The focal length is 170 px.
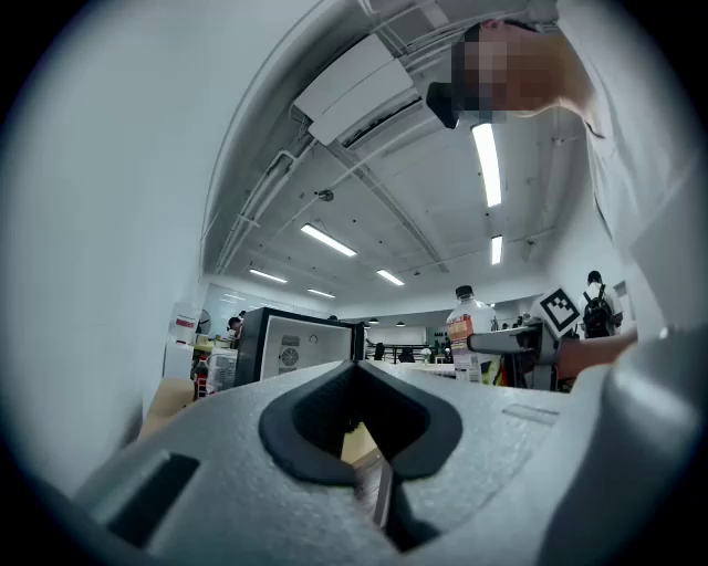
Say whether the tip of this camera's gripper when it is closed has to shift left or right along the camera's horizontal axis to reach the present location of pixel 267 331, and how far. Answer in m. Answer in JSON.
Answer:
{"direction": "left", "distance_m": 0.287}

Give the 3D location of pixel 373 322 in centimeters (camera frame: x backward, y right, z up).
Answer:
(-610.9, 69.5, -158.1)

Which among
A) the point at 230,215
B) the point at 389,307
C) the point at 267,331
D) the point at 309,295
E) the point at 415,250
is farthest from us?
the point at 309,295

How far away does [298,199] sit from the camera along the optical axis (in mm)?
3019

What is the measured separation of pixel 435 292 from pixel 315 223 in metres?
4.397

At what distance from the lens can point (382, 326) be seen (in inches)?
236.57

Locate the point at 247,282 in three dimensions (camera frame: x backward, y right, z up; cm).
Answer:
(-525.2, -375.2, -8.3)

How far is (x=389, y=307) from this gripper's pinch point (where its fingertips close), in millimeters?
5982

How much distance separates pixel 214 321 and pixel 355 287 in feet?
17.135

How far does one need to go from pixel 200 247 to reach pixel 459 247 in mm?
5428

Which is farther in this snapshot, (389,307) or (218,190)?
(389,307)

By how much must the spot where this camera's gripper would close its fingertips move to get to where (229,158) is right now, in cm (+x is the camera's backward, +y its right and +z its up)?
(-108.3, -123.8, 125.1)

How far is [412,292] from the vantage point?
575.9 cm

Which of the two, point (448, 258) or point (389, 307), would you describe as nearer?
point (448, 258)

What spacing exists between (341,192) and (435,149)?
5.643 feet

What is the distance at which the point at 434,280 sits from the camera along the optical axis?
18.210 feet

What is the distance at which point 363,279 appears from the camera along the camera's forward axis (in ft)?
21.243

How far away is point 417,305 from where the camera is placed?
5.483 m

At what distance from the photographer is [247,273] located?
17.408 ft

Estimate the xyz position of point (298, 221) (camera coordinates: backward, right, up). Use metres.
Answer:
(-3.659, -1.316, 1.363)

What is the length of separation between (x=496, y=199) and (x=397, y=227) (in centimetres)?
214.2

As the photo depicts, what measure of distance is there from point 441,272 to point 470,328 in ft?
19.236

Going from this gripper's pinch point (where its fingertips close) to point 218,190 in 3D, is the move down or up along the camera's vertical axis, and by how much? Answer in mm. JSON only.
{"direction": "up", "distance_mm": 1115}

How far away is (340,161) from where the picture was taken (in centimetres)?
203.2

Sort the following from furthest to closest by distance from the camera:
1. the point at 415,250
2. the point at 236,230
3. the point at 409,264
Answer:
1. the point at 409,264
2. the point at 415,250
3. the point at 236,230

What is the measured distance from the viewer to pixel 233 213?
3022 millimetres
